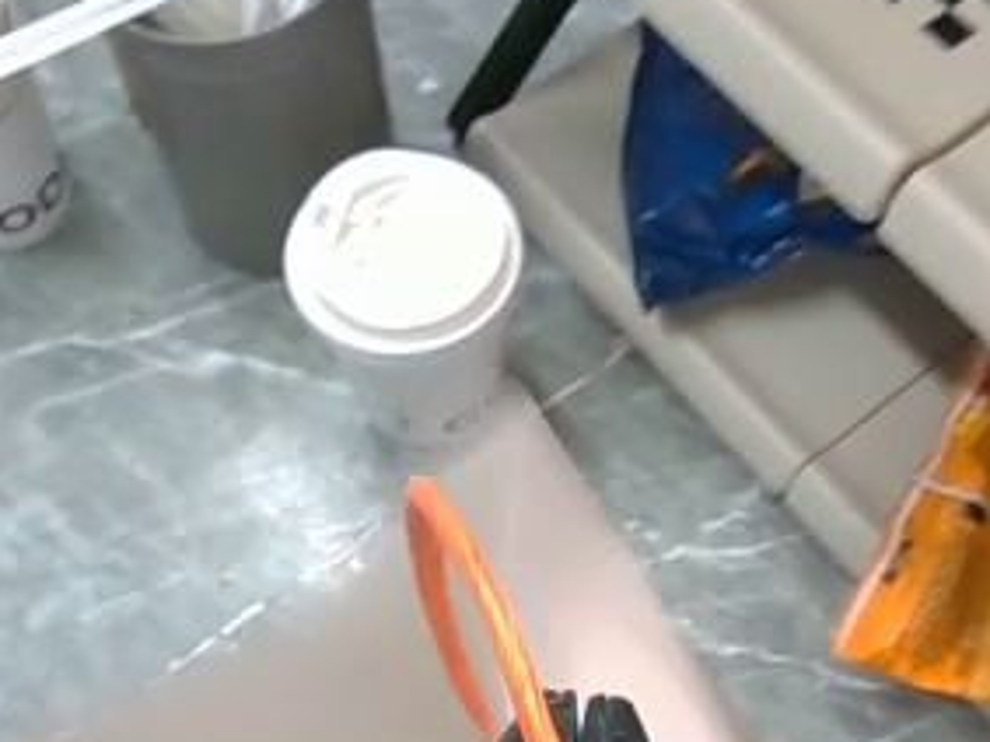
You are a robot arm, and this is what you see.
[INFO] the lid seen at (407, 239) measured width: 86 mm
[INFO] the lid seen at (407, 239) camera distance: 519 mm
